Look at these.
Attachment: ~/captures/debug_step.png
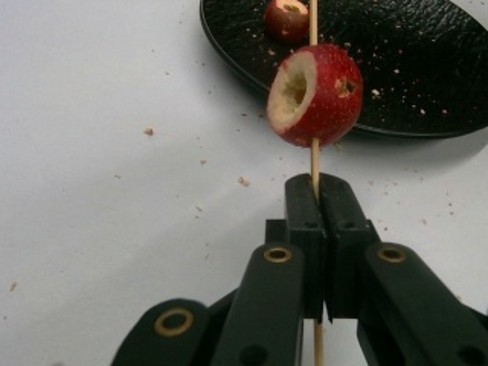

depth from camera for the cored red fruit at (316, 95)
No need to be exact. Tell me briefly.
Estimated at 8 cm.
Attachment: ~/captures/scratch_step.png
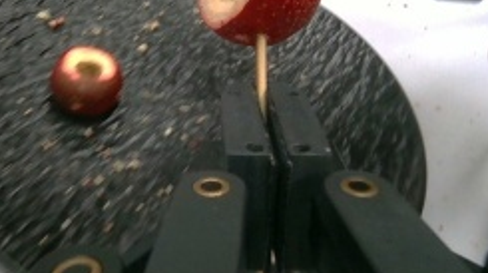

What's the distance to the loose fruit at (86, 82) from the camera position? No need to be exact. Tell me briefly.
It's 17 cm away.
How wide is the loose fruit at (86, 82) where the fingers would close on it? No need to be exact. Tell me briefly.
About 3 cm.
